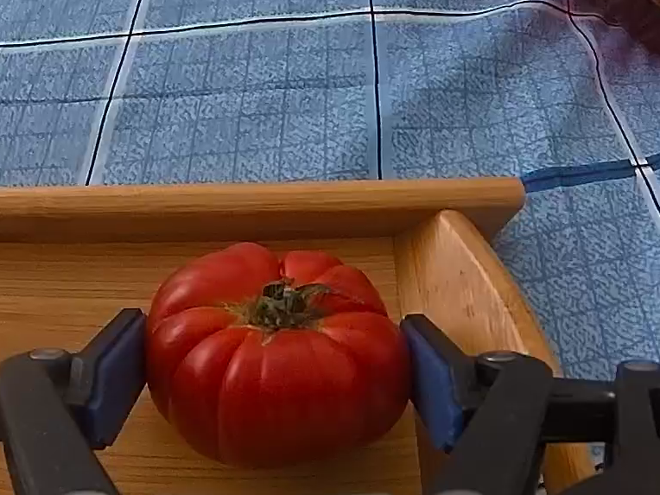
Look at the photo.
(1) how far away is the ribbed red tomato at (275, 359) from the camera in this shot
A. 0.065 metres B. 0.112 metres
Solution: B.
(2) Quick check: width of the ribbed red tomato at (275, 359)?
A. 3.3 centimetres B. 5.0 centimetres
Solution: B.
